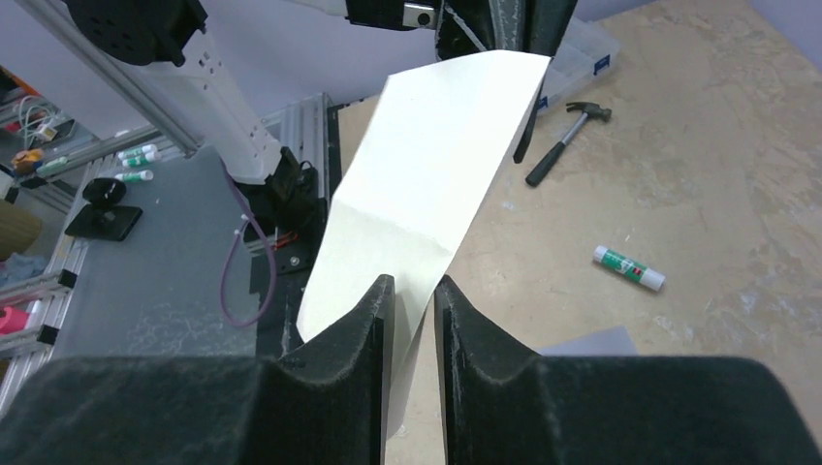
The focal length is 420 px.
<question>Based on this wrist cam shot, is the green-and-white glue stick at (617, 262) left of where the TCP is now? Answer in JSON.</question>
<answer>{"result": false}</answer>
<question>How far apart are the jaw tips and the small white cap at (651, 280)? (in meters) Answer in JSON.</question>
<answer>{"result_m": 0.425}</answer>
